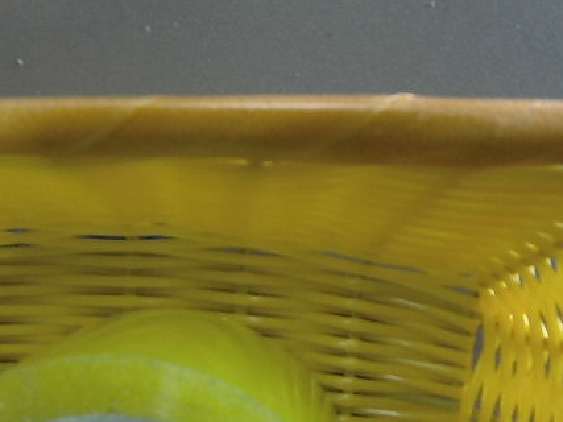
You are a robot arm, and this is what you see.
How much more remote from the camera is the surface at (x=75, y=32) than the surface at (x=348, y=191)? Close to 0.051 metres.
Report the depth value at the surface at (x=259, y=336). The depth is 0.163 metres.
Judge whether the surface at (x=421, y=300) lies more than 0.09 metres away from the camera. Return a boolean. True
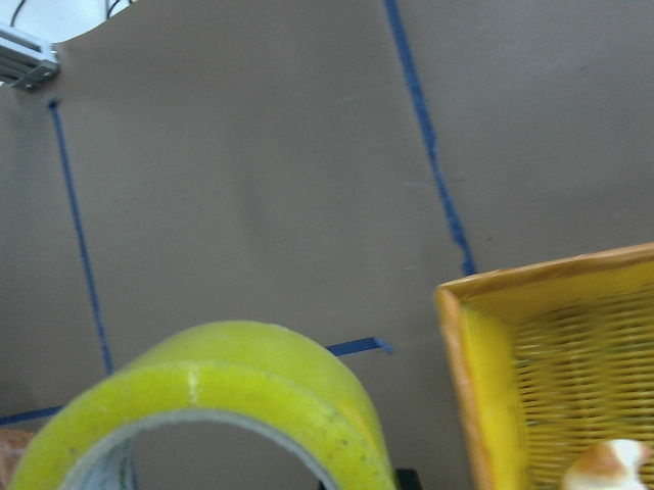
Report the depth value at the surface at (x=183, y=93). The depth is 0.500 metres.
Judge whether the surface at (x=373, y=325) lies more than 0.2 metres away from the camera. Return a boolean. True
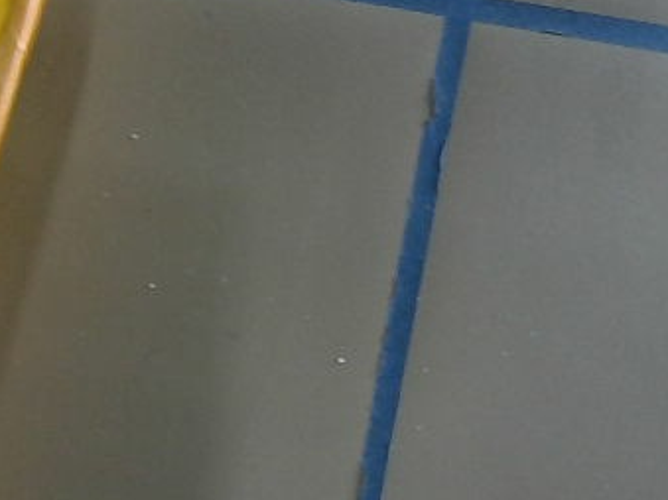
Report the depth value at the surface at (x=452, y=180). The depth is 0.347 metres.
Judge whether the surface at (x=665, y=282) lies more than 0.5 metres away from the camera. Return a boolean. False
